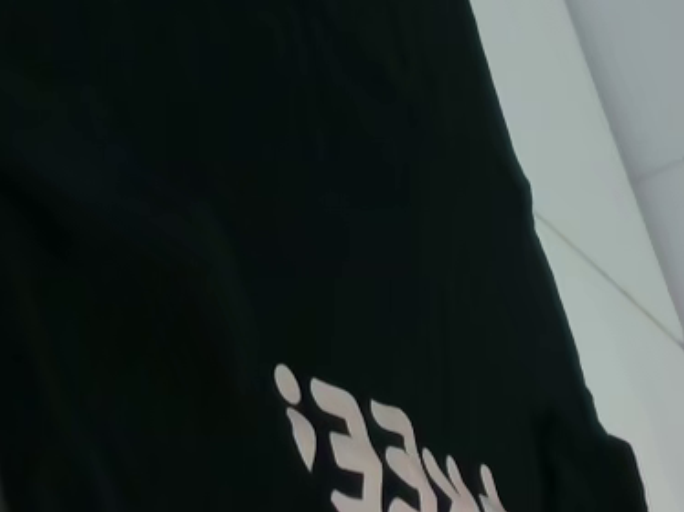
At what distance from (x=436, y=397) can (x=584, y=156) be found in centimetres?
54.4

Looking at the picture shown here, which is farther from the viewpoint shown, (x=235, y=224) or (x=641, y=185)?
(x=641, y=185)

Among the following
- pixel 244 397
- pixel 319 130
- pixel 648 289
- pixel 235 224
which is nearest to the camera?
pixel 244 397

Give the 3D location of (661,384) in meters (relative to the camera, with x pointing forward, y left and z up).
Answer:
(0.875, -0.240, -0.098)

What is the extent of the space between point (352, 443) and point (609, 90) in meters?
0.858

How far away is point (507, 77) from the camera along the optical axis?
32.44 inches

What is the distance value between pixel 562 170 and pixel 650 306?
167 mm

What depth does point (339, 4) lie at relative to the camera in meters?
0.549

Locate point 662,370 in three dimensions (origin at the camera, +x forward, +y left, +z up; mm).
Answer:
(904, -250, -90)

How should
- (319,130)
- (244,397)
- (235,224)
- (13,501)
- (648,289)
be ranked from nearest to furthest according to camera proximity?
(13,501) < (244,397) < (235,224) < (319,130) < (648,289)

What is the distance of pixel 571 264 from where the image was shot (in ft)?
2.563

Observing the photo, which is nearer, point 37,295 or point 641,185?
point 37,295

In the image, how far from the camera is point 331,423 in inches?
14.63

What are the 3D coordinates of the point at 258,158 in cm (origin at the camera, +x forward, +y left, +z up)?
(40.4, 3.0, 3.6)

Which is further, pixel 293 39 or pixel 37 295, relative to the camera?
pixel 293 39

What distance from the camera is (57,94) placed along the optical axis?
0.968 ft

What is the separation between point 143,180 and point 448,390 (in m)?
0.212

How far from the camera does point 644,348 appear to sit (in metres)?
0.879

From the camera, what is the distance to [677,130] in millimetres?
1110

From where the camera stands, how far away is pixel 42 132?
10.70 inches

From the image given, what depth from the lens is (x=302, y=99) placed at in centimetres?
46.3

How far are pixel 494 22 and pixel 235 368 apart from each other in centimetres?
61.3

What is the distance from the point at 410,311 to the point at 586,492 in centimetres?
16.2
